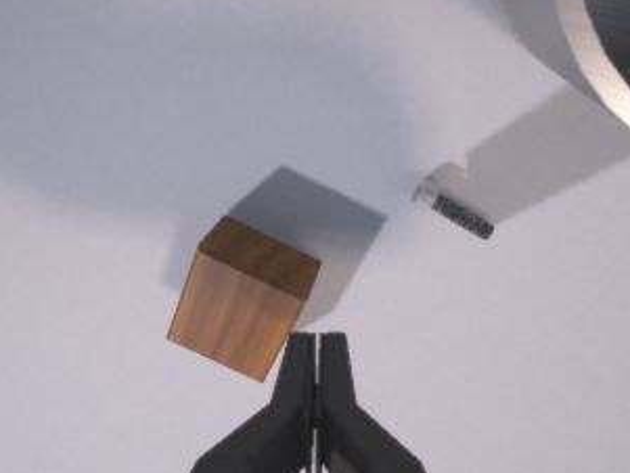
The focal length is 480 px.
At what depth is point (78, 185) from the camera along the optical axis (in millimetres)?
185

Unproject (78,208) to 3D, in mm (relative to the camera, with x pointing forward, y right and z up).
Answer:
(190, -91, 11)

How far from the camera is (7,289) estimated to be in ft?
0.720

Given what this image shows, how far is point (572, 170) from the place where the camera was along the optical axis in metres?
0.145

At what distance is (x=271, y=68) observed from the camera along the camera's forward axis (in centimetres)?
15.0

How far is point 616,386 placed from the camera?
0.579 ft

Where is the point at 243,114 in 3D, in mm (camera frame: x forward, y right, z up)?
(159, -23, 40)

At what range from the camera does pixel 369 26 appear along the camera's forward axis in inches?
5.47

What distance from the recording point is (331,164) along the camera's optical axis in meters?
0.160

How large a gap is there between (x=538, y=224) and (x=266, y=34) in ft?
0.342

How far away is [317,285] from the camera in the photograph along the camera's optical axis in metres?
0.184
